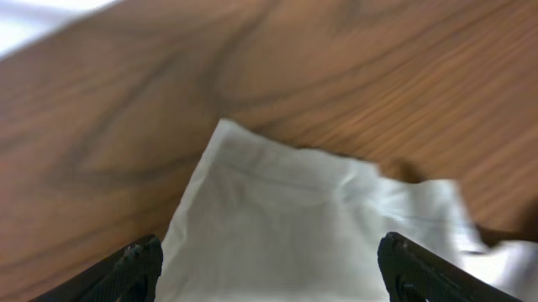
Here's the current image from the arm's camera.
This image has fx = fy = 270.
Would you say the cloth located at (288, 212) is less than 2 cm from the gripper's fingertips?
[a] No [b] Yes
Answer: a
